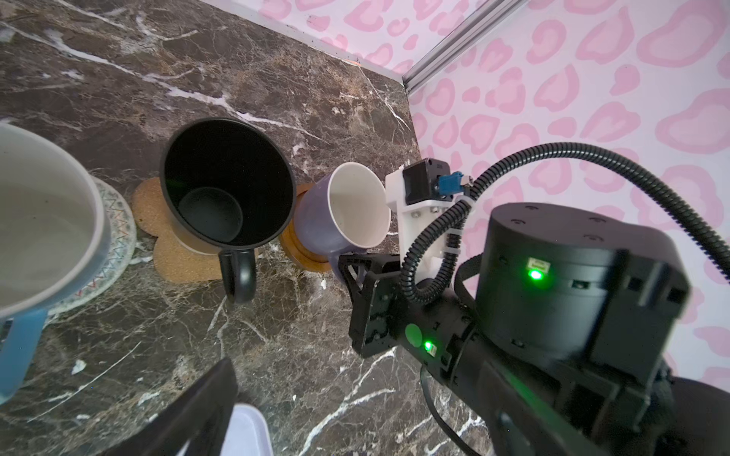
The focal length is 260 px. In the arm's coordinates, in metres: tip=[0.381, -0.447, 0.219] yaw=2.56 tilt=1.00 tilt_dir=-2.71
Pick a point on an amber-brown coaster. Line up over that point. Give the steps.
Amber-brown coaster: at (294, 253)
Where the gripper would land: (214, 342)
Offset right in the picture: about 0.067 m
Offset up in the picture: about 0.089 m
Picture right, in the arm's axes = (cos(yaw), sin(yaw)) = (cos(2.56), sin(2.56)) = (-0.836, 0.549)
Picture up, in the arm's axes = (-sin(yaw), cos(yaw)) = (-0.549, -0.836)
Move = offset right * picture right + offset up * picture up = 0.067 * (-0.836, 0.549) + 0.089 * (-0.549, -0.836) = (-0.105, -0.038) m
Goal = tip + move = (0.381, -0.447) + (-0.105, -0.038) = (0.276, -0.485) m
Distance to move = sqrt((-0.105)^2 + (-0.038)^2) = 0.112 m
Lined up already (within 0.02 m)? 0.112 >= 0.02, so no
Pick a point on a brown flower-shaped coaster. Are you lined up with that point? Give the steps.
Brown flower-shaped coaster: at (178, 257)
Where the gripper would land: (214, 342)
Offset right in the picture: about -0.043 m
Offset up in the picture: about 0.070 m
Picture right, in the arm's axes = (cos(yaw), sin(yaw)) = (cos(2.56), sin(2.56)) = (-0.836, 0.549)
Picture up, in the arm's axes = (-sin(yaw), cos(yaw)) = (-0.549, -0.836)
Move = offset right * picture right + offset up * picture up = -0.043 * (-0.836, 0.549) + 0.070 * (-0.549, -0.836) = (-0.002, -0.082) m
Goal = tip + move = (0.381, -0.447) + (-0.002, -0.082) = (0.379, -0.529) m
Distance to move = sqrt((-0.002)^2 + (-0.082)^2) = 0.082 m
Lined up (within 0.02 m)? 0.082 >= 0.02, so no
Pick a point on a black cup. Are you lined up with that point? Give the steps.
Black cup: at (225, 185)
Where the gripper would land: (214, 342)
Offset right in the picture: about -0.018 m, after correcting for the viewing angle (in raw pixels, the point is right of the landing spot)
Offset up in the picture: about 0.137 m
Picture right, in the arm's axes = (cos(yaw), sin(yaw)) = (cos(2.56), sin(2.56)) = (-0.836, 0.549)
Picture up, in the arm's axes = (-sin(yaw), cos(yaw)) = (-0.549, -0.836)
Move = offset right * picture right + offset up * picture up = -0.018 * (-0.836, 0.549) + 0.137 * (-0.549, -0.836) = (-0.060, -0.124) m
Goal = tip + move = (0.381, -0.447) + (-0.060, -0.124) = (0.321, -0.571) m
Distance to move = sqrt((-0.060)^2 + (-0.124)^2) = 0.138 m
Lined up (within 0.02 m)? 0.138 >= 0.02, so no
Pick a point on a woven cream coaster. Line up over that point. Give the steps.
Woven cream coaster: at (118, 236)
Where the gripper would land: (214, 342)
Offset right in the picture: about -0.086 m
Offset up in the picture: about 0.080 m
Picture right, in the arm's axes = (cos(yaw), sin(yaw)) = (cos(2.56), sin(2.56)) = (-0.836, 0.549)
Picture up, in the arm's axes = (-sin(yaw), cos(yaw)) = (-0.549, -0.836)
Move = offset right * picture right + offset up * picture up = -0.086 * (-0.836, 0.549) + 0.080 * (-0.549, -0.836) = (0.028, -0.114) m
Goal = tip + move = (0.381, -0.447) + (0.028, -0.114) = (0.409, -0.561) m
Distance to move = sqrt(0.028^2 + (-0.114)^2) = 0.117 m
Lined up already (within 0.02 m)? 0.117 >= 0.02, so no
